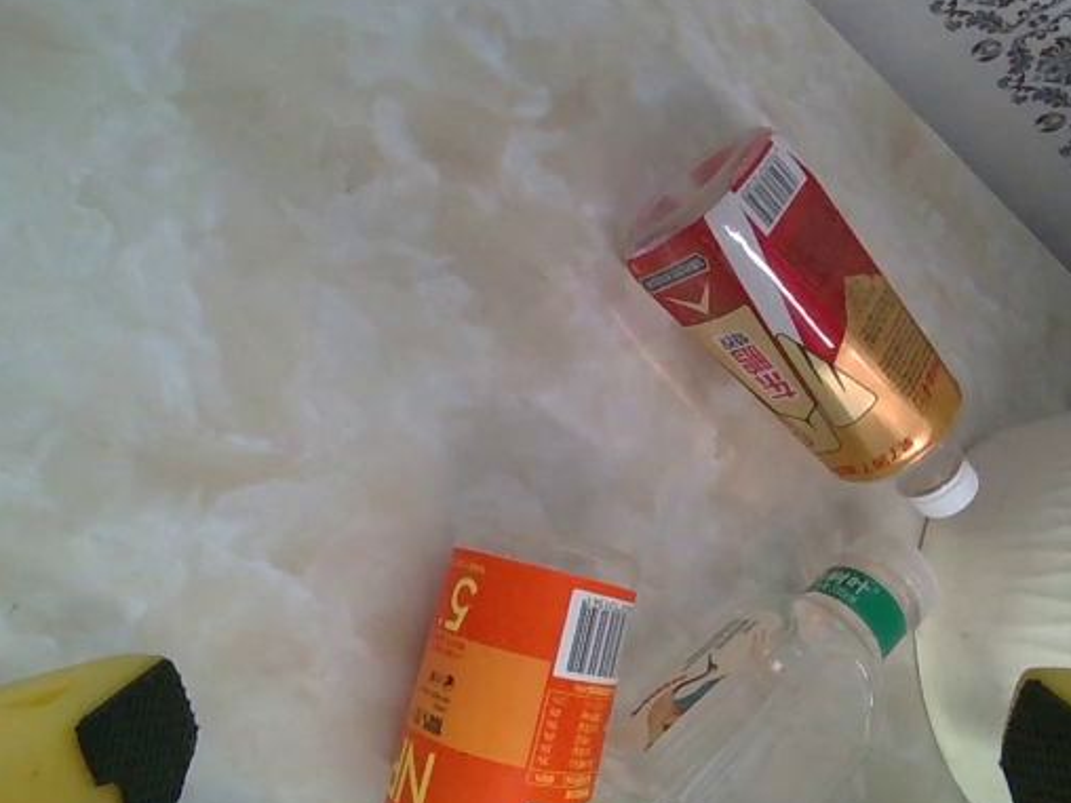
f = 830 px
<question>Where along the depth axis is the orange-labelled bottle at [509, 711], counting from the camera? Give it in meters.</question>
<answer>Approx. 0.221 m.</answer>
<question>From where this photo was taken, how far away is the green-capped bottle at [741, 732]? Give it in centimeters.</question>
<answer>Approx. 27.2 cm.</answer>
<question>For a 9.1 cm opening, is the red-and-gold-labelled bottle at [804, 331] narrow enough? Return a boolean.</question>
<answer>True</answer>
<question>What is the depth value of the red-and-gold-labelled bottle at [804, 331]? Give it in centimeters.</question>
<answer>Approx. 30.3 cm.</answer>
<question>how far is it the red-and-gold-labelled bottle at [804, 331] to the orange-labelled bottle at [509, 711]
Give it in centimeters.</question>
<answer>Approx. 16.8 cm.</answer>
